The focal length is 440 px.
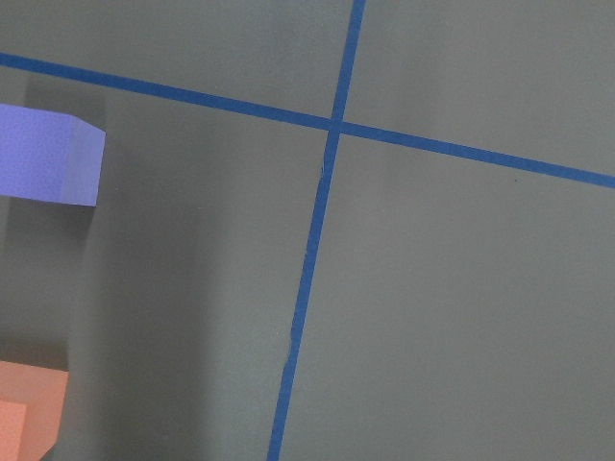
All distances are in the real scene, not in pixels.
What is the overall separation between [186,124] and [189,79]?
0.121ft

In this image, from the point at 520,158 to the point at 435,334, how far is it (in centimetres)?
17.1

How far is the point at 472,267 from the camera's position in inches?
15.28

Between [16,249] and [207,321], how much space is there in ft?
0.54

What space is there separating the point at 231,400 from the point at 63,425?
138mm

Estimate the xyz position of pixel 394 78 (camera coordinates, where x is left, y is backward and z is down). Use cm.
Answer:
(-7.4, -37.6, -12.8)

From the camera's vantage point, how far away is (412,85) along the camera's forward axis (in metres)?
0.38

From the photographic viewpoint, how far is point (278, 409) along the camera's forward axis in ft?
1.25

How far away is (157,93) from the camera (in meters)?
0.36

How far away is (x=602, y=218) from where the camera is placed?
15.57 inches

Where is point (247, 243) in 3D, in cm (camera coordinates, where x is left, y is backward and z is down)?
(5.1, -37.2, 1.2)

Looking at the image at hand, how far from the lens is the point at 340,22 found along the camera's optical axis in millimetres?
371

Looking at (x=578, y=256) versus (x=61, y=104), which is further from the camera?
(x=578, y=256)

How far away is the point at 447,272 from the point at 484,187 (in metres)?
0.08

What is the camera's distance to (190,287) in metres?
0.37

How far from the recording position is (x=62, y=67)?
0.36 m

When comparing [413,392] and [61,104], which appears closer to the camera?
[61,104]

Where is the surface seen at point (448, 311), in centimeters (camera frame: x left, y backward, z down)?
(-12.3, -38.8, 7.3)

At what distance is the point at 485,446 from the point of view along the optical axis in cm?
39.6

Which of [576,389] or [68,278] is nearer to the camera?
[68,278]

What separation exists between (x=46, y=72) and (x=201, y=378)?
0.919ft
